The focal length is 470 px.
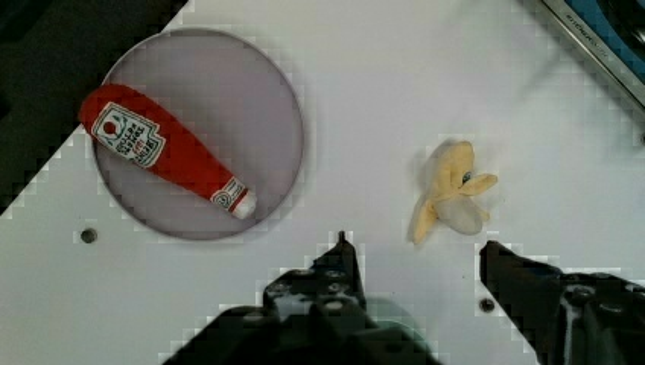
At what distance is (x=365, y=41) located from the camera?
22.58 inches

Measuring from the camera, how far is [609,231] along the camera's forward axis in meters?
0.578

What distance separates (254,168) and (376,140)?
152mm

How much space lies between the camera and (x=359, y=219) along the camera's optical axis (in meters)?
0.568

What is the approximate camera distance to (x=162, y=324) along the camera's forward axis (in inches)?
22.05

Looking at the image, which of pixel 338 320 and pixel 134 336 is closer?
pixel 338 320

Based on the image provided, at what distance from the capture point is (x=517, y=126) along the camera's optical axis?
0.574 metres

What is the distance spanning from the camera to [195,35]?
56.3 centimetres

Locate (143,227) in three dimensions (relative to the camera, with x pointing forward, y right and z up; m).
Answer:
(0.564, -0.223, -0.060)

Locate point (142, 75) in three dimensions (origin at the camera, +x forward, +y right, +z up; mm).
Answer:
(554, -221, 120)

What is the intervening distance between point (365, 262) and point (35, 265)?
393 mm

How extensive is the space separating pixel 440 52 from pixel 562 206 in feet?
0.785

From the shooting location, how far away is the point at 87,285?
560mm

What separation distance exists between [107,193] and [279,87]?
0.795 ft

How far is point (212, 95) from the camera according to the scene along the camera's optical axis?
0.565m

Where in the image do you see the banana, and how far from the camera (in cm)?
(448, 195), 56.5 cm
